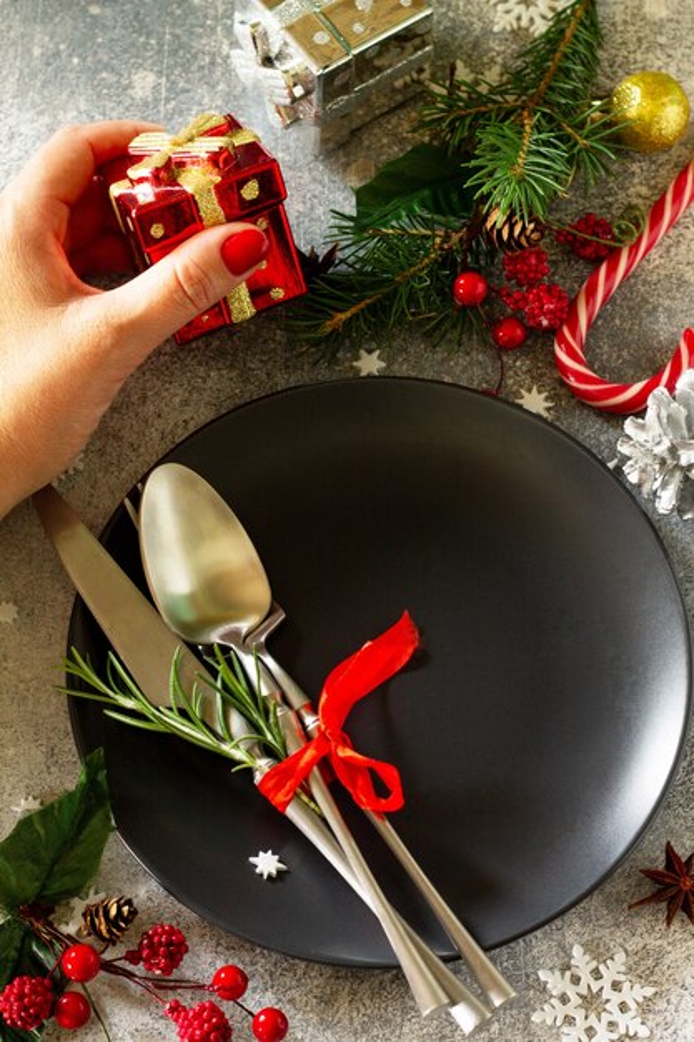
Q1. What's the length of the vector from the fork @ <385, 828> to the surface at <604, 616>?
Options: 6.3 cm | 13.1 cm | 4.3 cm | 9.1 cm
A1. 13.1 cm

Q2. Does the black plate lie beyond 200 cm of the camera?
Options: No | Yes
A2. No

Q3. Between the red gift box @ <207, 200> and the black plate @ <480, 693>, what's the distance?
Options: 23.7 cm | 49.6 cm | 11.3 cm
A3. 23.7 cm

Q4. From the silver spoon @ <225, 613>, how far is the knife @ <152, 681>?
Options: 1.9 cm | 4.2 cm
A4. 4.2 cm

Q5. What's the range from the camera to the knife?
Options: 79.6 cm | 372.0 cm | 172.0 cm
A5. 79.6 cm

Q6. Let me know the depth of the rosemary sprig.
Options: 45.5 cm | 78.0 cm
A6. 78.0 cm

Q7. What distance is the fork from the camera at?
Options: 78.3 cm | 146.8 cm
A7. 78.3 cm

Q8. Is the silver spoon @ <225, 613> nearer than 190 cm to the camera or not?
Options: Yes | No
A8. Yes

